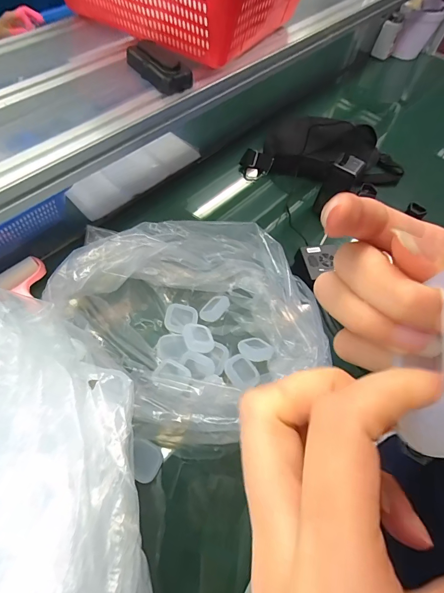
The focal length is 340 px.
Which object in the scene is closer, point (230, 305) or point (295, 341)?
point (295, 341)

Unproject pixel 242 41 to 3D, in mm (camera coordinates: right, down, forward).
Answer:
(29, -359, 456)

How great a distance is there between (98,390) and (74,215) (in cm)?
52.8

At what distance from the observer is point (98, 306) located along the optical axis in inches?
22.97

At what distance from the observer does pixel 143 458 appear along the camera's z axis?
50.4 cm

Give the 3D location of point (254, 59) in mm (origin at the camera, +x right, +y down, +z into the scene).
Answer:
(50, -368, 507)

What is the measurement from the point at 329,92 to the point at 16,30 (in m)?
1.029

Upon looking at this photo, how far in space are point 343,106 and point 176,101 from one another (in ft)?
4.169

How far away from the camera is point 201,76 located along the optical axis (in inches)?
18.59

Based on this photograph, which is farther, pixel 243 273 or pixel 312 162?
pixel 312 162

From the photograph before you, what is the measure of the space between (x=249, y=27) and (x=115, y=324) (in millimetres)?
494

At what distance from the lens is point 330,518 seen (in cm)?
8.5

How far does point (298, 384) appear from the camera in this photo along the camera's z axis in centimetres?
11.4

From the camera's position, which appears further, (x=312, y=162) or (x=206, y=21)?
(x=312, y=162)

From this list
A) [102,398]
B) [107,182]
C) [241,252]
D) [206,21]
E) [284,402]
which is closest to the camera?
[284,402]

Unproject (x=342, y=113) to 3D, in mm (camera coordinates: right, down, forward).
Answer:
(492, -756, 1390)

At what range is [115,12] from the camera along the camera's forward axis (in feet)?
1.524

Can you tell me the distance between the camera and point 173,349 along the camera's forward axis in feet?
1.918

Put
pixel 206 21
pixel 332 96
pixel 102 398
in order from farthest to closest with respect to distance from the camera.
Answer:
1. pixel 332 96
2. pixel 206 21
3. pixel 102 398

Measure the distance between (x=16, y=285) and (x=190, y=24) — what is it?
1.576 ft

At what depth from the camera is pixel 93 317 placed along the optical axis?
570mm

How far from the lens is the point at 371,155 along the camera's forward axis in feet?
2.906

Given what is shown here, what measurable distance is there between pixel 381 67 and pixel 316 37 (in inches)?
31.45
